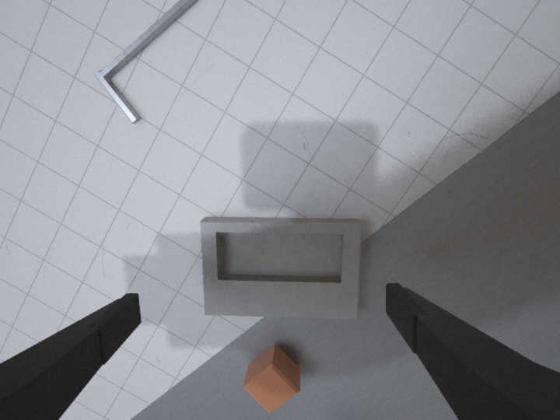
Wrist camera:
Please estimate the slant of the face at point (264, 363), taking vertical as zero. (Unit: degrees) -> 0°.
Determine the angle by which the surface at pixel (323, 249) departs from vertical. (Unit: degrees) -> 90°.
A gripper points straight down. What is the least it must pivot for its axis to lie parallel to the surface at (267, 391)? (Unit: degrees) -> 90°.
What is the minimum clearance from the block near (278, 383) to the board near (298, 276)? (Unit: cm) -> 2.0 cm.
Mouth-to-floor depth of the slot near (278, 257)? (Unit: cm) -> 0.8 cm.
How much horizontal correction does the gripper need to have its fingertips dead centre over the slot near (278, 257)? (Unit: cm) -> 0.9 cm.
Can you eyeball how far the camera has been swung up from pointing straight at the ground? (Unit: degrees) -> 12°.
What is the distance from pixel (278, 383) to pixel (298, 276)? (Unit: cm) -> 5.3 cm.
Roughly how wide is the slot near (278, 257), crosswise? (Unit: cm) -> 2.4 cm.
